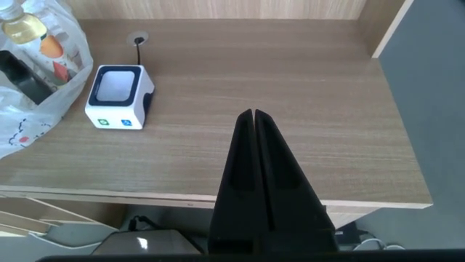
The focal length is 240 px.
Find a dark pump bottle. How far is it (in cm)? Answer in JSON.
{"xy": [22, 76], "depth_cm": 41.1}
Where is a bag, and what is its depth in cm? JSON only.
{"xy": [27, 120], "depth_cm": 41.2}
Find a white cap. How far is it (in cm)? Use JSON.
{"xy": [11, 11], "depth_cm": 39.5}
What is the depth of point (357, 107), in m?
0.488
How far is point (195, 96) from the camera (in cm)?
51.0
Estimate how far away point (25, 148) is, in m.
0.448
